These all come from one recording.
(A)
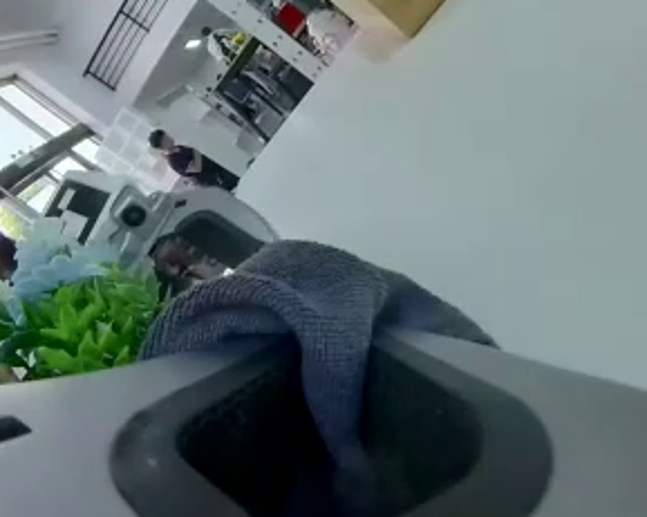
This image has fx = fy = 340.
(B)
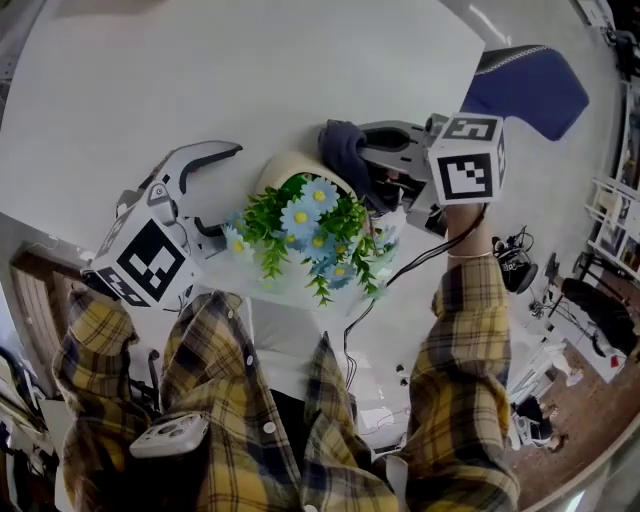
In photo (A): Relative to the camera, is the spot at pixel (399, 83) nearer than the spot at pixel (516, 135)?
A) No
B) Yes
A
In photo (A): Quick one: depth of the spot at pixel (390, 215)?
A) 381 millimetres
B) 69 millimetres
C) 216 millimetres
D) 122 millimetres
C
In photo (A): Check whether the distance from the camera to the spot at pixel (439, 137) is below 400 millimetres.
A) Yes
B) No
A
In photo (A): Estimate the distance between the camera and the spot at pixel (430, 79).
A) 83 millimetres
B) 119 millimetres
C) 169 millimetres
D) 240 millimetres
D
